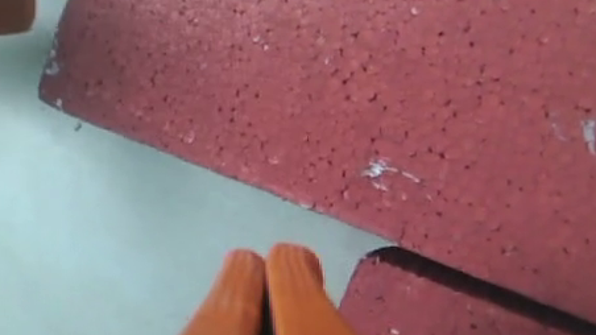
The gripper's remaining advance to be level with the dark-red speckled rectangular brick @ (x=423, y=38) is 70 mm.
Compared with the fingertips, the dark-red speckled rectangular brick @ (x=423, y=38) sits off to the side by 43 mm right.
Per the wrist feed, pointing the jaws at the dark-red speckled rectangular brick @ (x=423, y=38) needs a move up.
